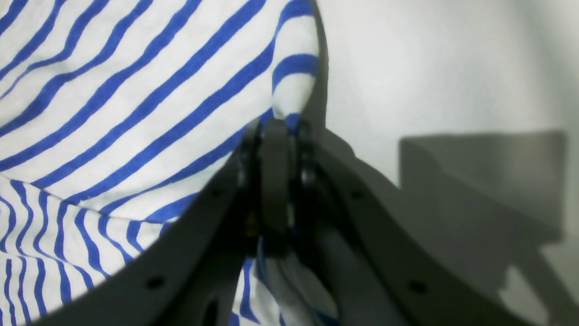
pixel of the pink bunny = Not found.
